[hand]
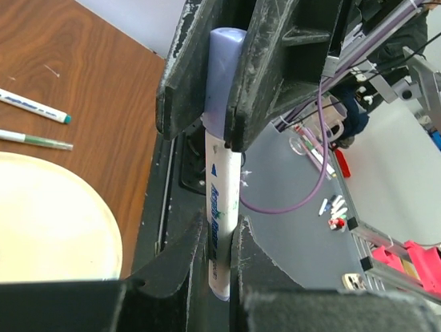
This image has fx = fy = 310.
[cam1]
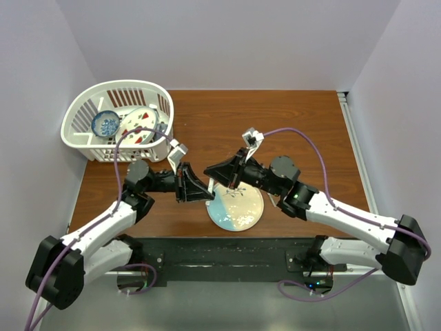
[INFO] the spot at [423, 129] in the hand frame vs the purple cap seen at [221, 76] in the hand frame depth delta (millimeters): 2371
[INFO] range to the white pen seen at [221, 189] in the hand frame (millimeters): 115
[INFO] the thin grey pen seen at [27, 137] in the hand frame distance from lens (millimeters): 372
